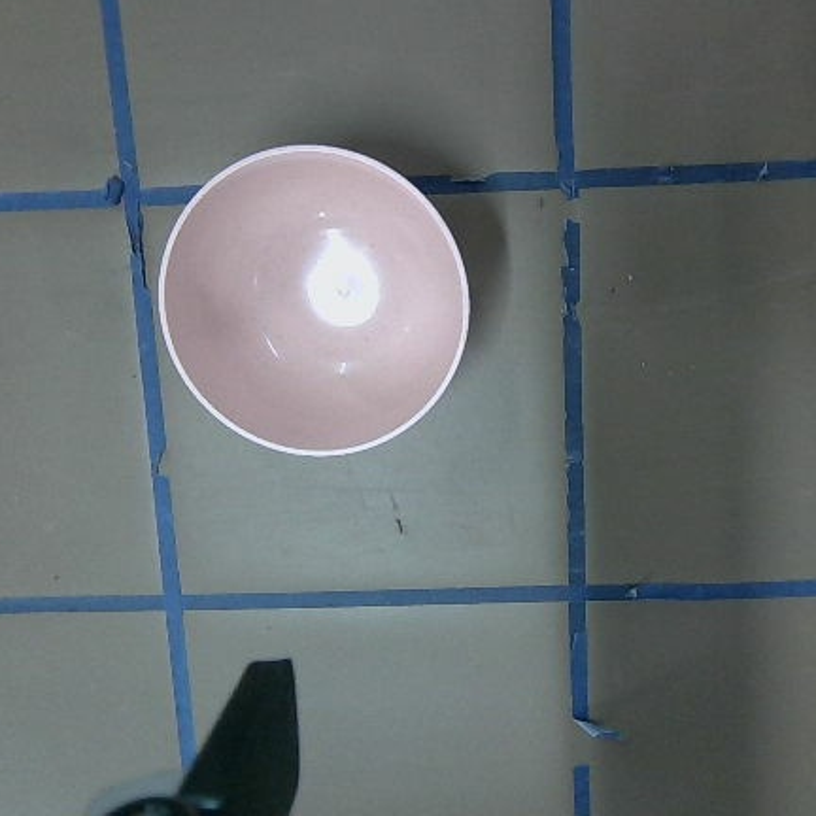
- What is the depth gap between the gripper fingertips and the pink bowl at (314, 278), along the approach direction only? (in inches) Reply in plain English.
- Ignoring sideways offset, the pink bowl at (314, 278) is ahead of the fingertips along the gripper's pointing direction by 12.9 inches.
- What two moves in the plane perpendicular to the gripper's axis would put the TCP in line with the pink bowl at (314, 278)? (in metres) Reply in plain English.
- Aligning the claw with the pink bowl at (314, 278) in the gripper frame takes 0.108 metres to the left and 0.071 metres up.
